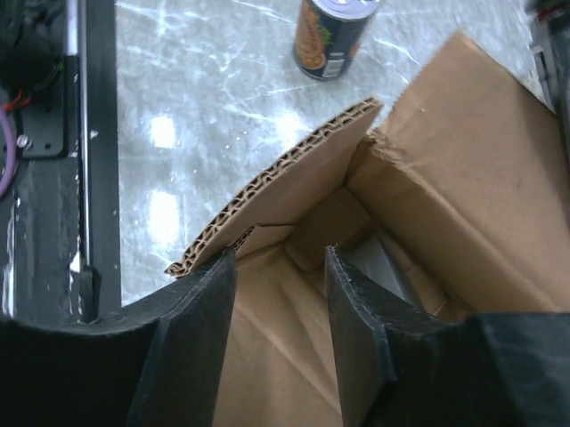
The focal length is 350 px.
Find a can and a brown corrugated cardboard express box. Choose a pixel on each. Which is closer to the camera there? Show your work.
Can: pixel (331, 26), depth ≈ 32.0 cm
Brown corrugated cardboard express box: pixel (460, 181), depth ≈ 14.2 cm
Comparison: 14.2 < 32.0
Closer to the camera: brown corrugated cardboard express box
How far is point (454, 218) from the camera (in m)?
0.147
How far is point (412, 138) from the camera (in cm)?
14.6
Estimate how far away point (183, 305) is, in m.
0.084
